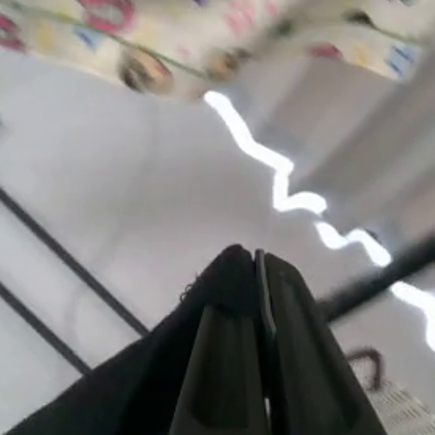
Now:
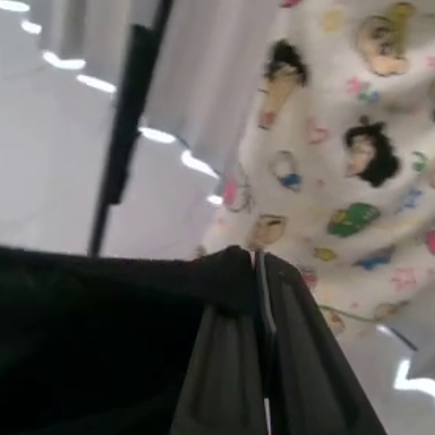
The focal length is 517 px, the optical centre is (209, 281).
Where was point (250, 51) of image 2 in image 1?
out of view
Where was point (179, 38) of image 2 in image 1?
out of view
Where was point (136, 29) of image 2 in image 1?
out of view
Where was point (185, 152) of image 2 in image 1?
out of view
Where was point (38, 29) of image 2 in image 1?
out of view
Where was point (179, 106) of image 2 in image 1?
out of view
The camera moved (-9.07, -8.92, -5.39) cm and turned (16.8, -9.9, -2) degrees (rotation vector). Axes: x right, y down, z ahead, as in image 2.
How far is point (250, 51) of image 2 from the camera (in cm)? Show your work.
In image 1: out of view, so can't triangulate
Depth ≈ 130.9 cm
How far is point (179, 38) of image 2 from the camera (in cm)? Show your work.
In image 1: out of view, so can't triangulate
Depth ≈ 143.3 cm
